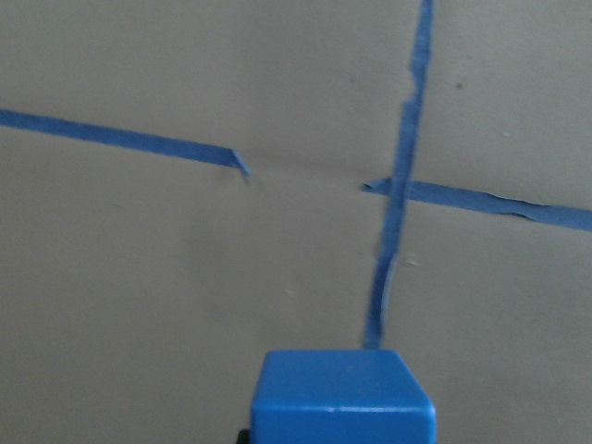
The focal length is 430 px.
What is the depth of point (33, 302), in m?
0.248
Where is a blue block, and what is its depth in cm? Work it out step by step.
Location: (317, 397)
Edge pixels: (254, 396), (426, 396)
Apparent span = 426 - 254 = 172 px
Physical span ≈ 4.4 cm
Distance = focal length · physical span / apparent span = 430 · 4.4 / 172 = 11.0 cm
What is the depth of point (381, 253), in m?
0.222
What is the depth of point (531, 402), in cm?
20.7
